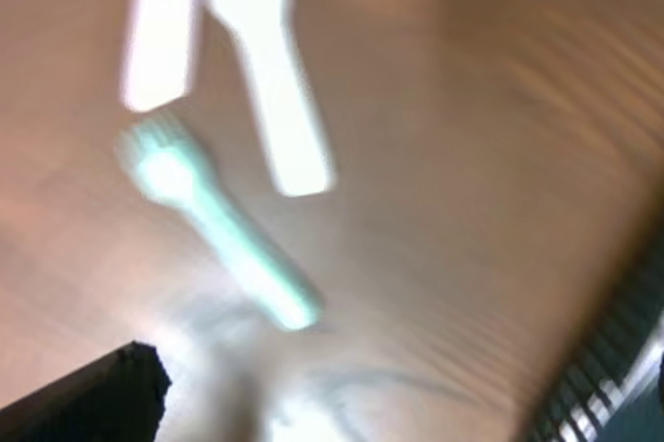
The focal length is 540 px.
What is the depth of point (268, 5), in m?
0.312
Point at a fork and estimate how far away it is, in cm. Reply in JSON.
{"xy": [163, 160], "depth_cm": 31.4}
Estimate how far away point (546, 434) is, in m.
0.327
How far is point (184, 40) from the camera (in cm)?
31.2
